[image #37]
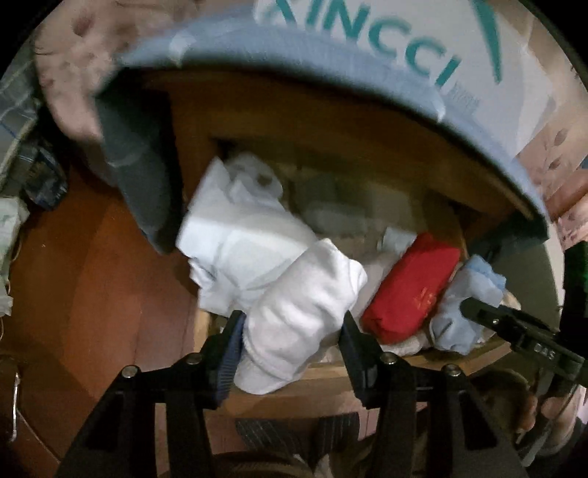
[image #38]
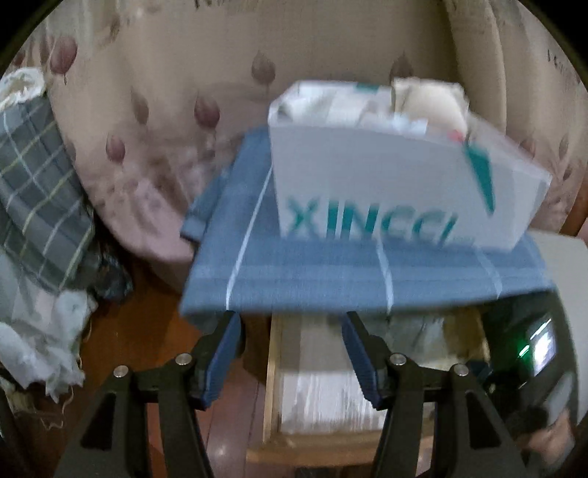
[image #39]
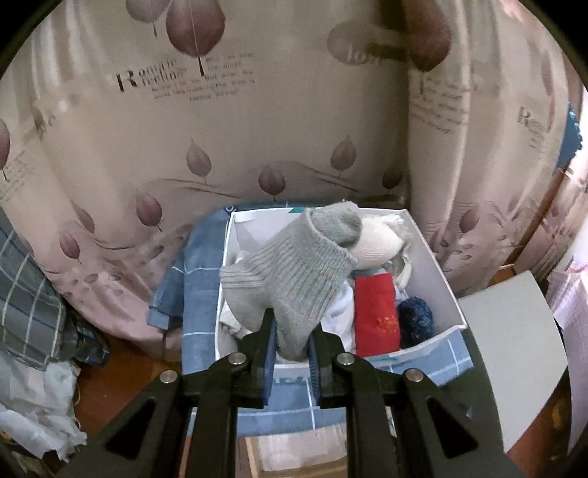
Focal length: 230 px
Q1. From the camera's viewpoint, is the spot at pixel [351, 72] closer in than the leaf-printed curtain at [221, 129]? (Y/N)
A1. Y

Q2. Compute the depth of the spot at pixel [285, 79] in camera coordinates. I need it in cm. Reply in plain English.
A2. It's roughly 27.7 cm from the lens.

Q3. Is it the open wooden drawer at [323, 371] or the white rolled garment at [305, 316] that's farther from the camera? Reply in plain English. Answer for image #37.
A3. The open wooden drawer, it's more distant.

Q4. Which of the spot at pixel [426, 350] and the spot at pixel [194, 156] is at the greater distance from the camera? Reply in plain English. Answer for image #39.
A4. Probably the spot at pixel [194, 156].

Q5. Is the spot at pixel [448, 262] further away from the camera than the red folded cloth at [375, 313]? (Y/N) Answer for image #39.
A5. Y

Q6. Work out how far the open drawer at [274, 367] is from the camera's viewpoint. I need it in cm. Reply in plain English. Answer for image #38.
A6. Roughly 27.6 cm.

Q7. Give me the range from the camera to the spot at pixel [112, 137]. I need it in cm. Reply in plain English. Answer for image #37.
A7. It's roughly 9.8 cm from the lens.

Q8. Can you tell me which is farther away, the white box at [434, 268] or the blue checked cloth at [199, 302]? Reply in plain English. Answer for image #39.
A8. It's the blue checked cloth.

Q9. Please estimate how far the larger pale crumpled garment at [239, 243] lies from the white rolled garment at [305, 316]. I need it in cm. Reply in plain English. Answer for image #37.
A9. They're about 9.6 cm apart.

